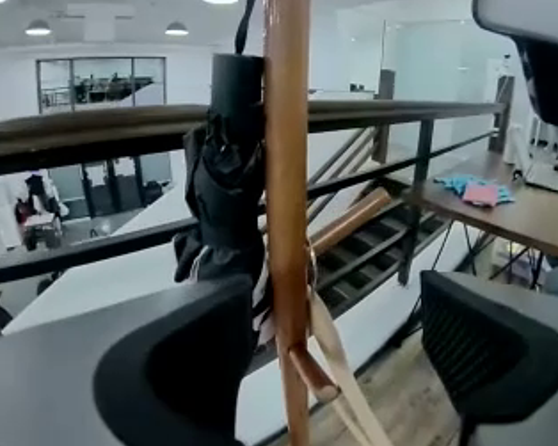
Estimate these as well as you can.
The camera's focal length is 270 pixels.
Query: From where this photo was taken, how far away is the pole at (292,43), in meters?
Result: 0.14
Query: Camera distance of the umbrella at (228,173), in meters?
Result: 0.17
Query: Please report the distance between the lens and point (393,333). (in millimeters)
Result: 1050
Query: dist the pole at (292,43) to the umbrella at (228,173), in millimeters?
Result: 92
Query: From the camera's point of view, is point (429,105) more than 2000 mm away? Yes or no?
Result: no
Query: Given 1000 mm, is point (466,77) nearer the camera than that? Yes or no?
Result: no
